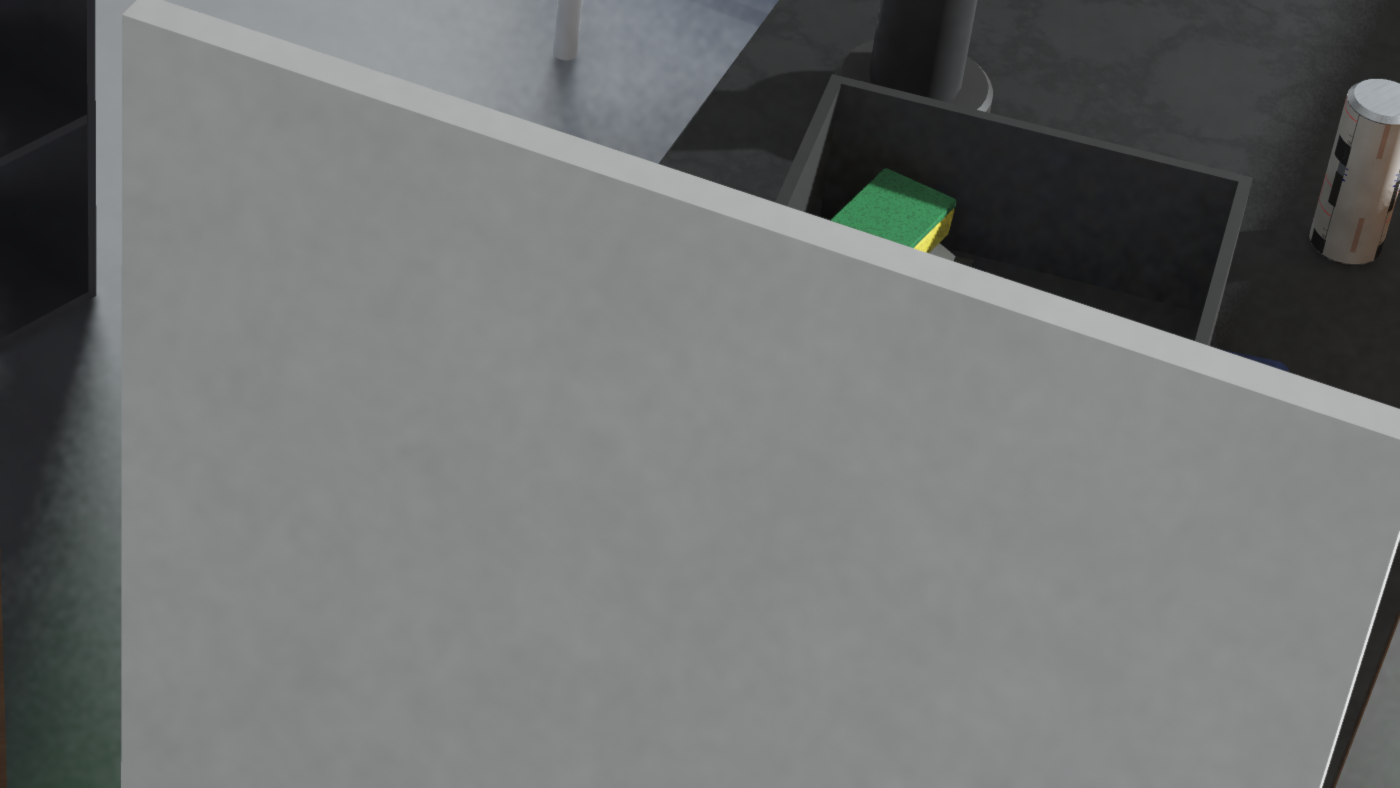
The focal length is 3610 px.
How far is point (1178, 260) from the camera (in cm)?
252.7
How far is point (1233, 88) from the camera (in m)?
2.771
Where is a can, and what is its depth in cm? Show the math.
Pixel: (1360, 176)
Opposite edges: (1340, 263), (1389, 80)
Apparent size = √((1389 − 1340)² + (263 − 80)²) = 189 px
Actual size ≈ 13.9 cm
Depth = focal length × actual size / apparent size = 3610 × 13.9 / 189 = 265.5 cm
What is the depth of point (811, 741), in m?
1.786
